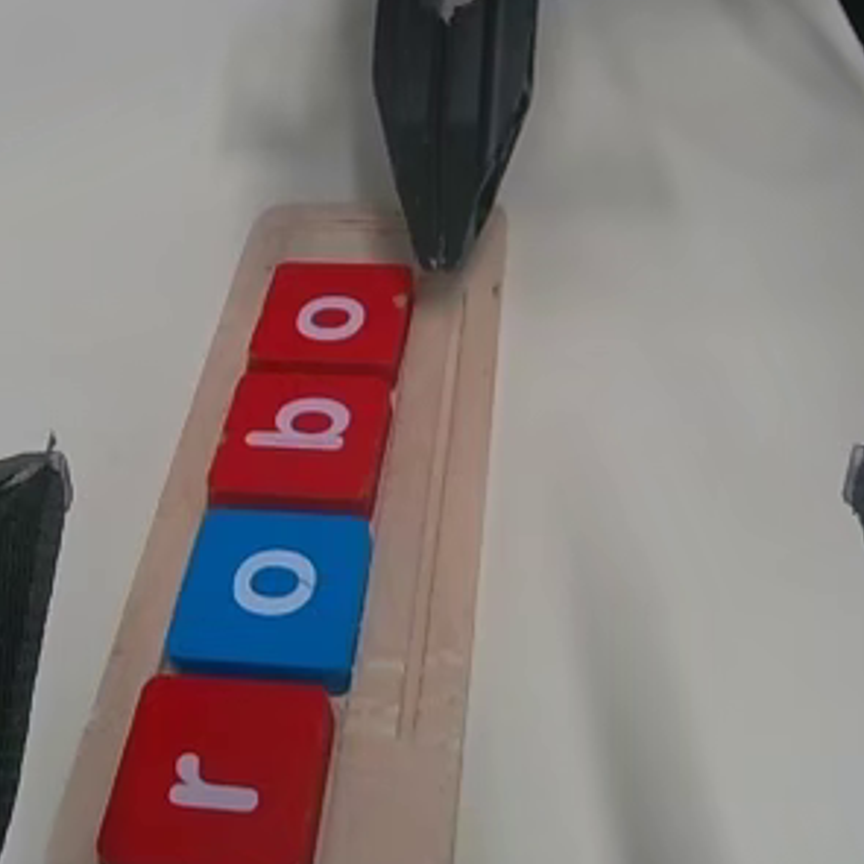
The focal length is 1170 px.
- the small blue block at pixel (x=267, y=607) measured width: 3.0 cm.
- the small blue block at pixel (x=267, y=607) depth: 18.9 cm.
